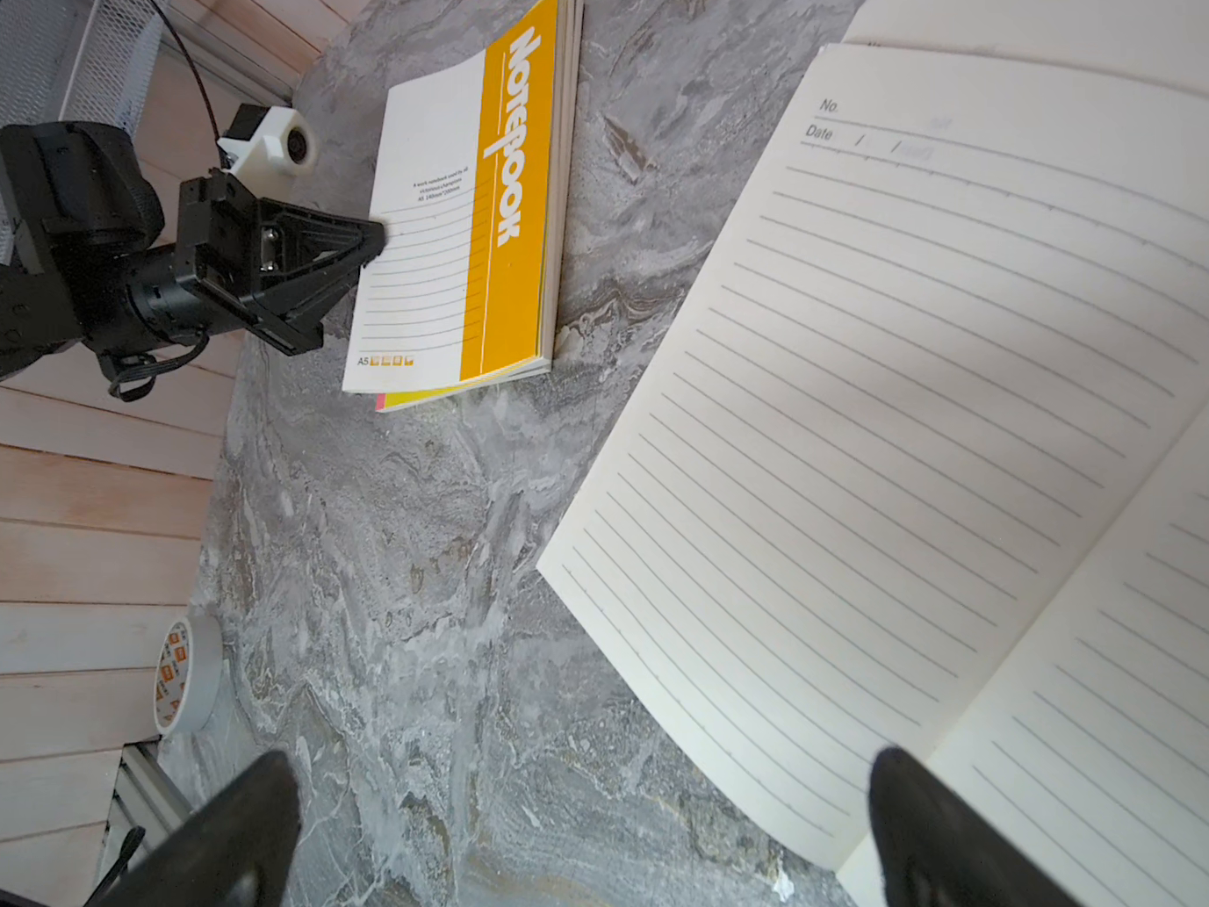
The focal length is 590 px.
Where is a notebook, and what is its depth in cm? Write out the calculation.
Location: (454, 316)
Edge pixels: (443, 394), (493, 42)
Apparent span = √((493 - 443)² + (394 - 42)²) = 356 px
Physical span ≈ 21.5 cm
Depth = focal length · physical span / apparent span = 590 · 21.5 / 356 = 35.6 cm
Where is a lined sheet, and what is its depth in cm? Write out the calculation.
Location: (986, 287)
Edge pixels: (722, 235), (1098, 531)
Apparent span = √((1098 - 722)² + (531 - 235)²) = 479 px
Physical span ≈ 16.0 cm
Depth = focal length · physical span / apparent span = 590 · 16.0 / 479 = 19.7 cm
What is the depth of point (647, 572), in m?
0.245
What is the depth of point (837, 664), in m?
0.191
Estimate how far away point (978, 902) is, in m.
0.071
